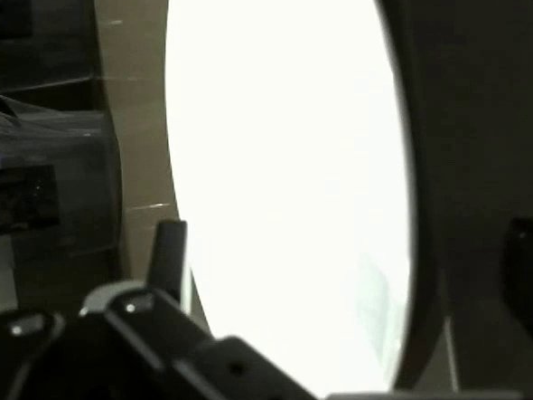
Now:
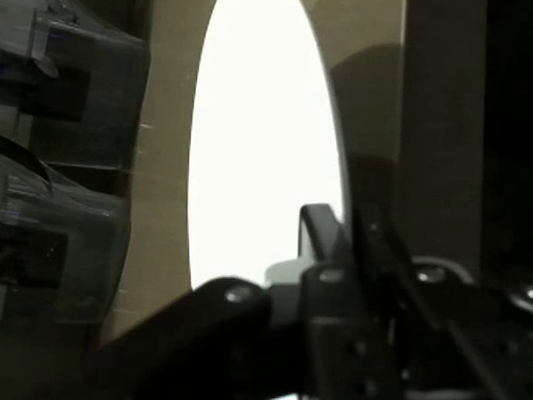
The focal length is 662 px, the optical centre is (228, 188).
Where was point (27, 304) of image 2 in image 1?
[33, 248]
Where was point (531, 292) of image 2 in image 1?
on the gripper
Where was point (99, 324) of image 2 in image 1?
[116, 248]
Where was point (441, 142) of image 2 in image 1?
out of view
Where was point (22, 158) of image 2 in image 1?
out of view
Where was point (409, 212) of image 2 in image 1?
[440, 75]
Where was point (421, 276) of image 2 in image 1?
on the gripper
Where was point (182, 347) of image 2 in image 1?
on the gripper
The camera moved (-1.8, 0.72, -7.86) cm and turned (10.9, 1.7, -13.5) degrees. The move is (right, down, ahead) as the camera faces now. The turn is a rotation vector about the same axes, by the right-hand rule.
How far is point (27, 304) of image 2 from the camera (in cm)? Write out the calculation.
In image 1: (33, 248)
Lens distortion: small
With the camera's turn undone = (33, 248) rotated by (-10.9, -1.7, 13.5) degrees = (-19, 326)
Shift in x = -19 - 27 = -46 px
Pixels from centre = -19 - 228 = -247 px
Depth = (focal length * move right - pixels from centre * move ahead) / shift = (662 * (-1.8) - (-247) * (-7.86)) / (-46) = (-1191.6 - 1941.42) / (-46) = -3133.02 / (-46) = 68.1 cm
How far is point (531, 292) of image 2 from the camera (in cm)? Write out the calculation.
In image 1: it moves with the camera, so can't triangulate
Depth: about 12.5 cm
